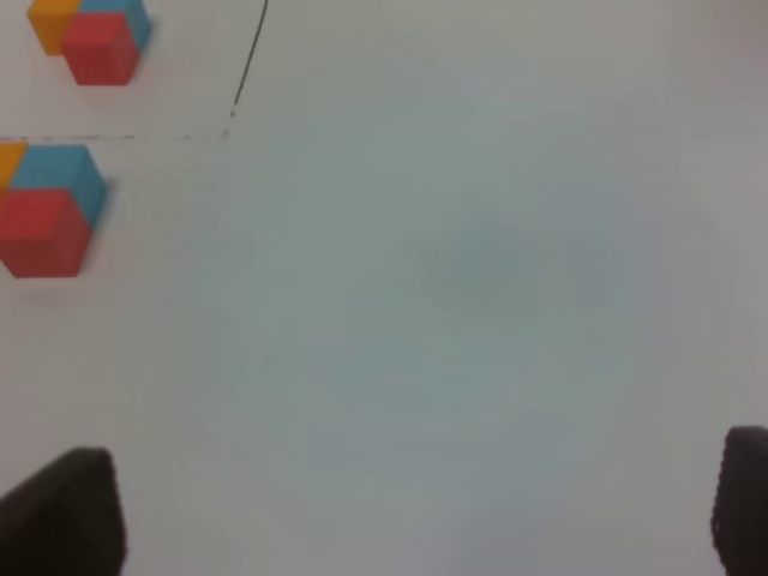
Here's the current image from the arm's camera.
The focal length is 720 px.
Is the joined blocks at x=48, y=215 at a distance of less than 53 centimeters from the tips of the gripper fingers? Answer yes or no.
Yes
